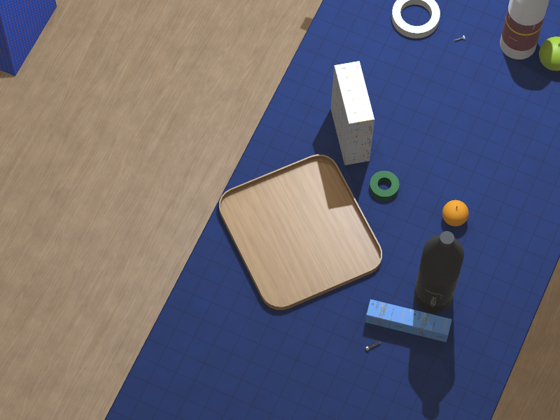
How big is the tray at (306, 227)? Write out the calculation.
Physical span ≈ 29.8 cm
Opposite edges: (243, 259), (357, 203)
Span in pixels = √((357 - 243)² + (259 - 203)²) = 127 px
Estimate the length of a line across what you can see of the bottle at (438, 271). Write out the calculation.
Physical span ≈ 8.5 cm
Opposite edges: (419, 267), (458, 276)
Span in pixels = √((458 - 419)² + (276 - 267)²) = 40 px
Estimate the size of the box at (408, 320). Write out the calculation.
Physical span ≈ 18.3 cm
Opposite edges: (368, 310), (449, 330)
Span in pixels = √((449 - 368)² + (330 - 310)²) = 83 px
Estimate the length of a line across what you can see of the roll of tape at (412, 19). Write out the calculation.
Physical span ≈ 11.3 cm
Opposite edges: (392, 19), (439, 19)
Span in pixels = 439 - 392 = 47 px
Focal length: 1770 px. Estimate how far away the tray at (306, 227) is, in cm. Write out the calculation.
Distance from the camera = focal length · physical span / span in pixels = 1770 · 29.8 / 127 = 415.3 cm
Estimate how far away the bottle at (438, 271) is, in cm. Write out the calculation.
Distance from the camera = focal length · physical span / span in pixels = 1770 · 8.5 / 40 = 376.1 cm
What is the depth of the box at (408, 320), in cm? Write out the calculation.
Distance from the camera = focal length · physical span / span in pixels = 1770 · 18.3 / 83 = 390.3 cm
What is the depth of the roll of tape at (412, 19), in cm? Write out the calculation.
Distance from the camera = focal length · physical span / span in pixels = 1770 · 11.3 / 47 = 425.6 cm
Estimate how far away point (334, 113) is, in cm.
413.6
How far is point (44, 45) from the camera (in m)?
5.11
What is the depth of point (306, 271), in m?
4.00
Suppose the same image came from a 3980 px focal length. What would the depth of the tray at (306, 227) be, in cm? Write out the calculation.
Distance from the camera = focal length · physical span / span in pixels = 3980 · 29.8 / 127 = 933.9 cm
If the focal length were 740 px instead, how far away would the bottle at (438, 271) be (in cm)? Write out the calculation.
Distance from the camera = focal length · physical span / span in pixels = 740 · 8.5 / 40 = 157.2 cm
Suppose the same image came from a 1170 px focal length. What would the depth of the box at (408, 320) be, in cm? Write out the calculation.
Distance from the camera = focal length · physical span / span in pixels = 1170 · 18.3 / 83 = 258.0 cm
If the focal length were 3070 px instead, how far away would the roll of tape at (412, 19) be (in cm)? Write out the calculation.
Distance from the camera = focal length · physical span / span in pixels = 3070 · 11.3 / 47 = 738.1 cm
